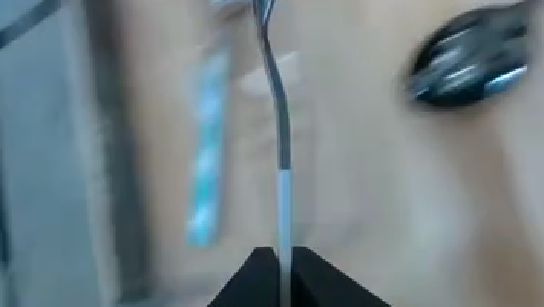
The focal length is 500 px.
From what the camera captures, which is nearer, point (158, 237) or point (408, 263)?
point (408, 263)

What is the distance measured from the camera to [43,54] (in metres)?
1.635

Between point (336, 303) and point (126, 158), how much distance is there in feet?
0.953

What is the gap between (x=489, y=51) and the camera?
23.7cm

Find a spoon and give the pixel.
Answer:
[279,88]

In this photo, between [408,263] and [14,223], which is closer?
[408,263]

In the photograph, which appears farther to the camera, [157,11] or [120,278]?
[157,11]

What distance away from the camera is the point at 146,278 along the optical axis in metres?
0.324

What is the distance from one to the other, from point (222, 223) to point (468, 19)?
0.176m

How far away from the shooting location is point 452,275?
0.247m

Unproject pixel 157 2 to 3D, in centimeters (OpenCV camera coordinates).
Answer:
(-8.3, -10.8, 35.8)

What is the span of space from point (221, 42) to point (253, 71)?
3.3cm

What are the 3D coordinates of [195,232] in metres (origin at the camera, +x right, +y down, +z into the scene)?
(-0.048, 0.049, 0.306)

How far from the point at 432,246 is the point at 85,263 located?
1.382m

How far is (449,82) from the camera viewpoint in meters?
0.236

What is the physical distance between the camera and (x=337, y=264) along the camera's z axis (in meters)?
0.274

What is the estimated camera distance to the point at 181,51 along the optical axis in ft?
1.121

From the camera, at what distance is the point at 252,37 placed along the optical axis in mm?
318
